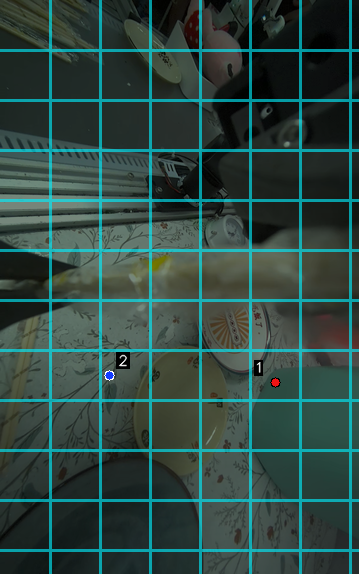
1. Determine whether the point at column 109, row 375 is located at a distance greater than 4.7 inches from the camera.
Yes
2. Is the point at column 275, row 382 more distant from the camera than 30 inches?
No
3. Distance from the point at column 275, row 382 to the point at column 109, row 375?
12.0 inches
